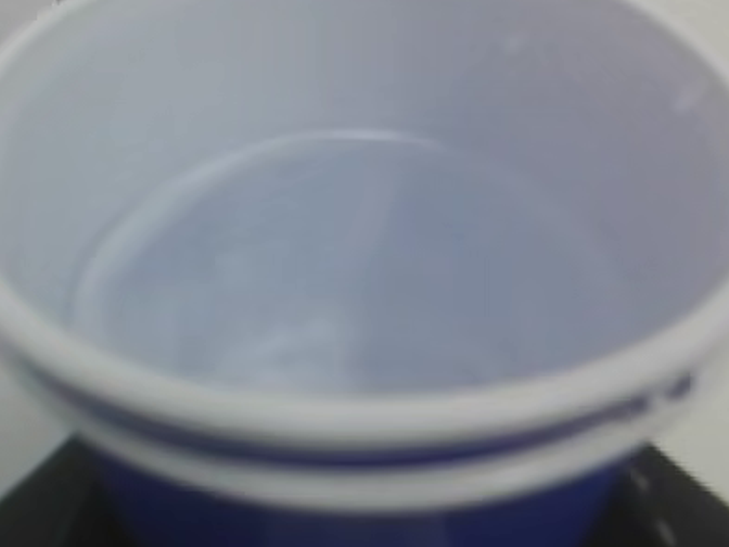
- point (x=336, y=347) or point (x=73, y=531) in front: Point (x=73, y=531).
- larger camera distance point (x=401, y=164) or point (x=32, y=434): Point (x=32, y=434).
- depth of point (x=683, y=497): 8.9 centimeters.
- measured depth of point (x=279, y=0): 11.2 centimeters.
- point (x=310, y=19) distance to camera: 11.5 centimeters.
- distance from point (x=32, y=434) to point (x=336, y=347): 7.1 centimeters.
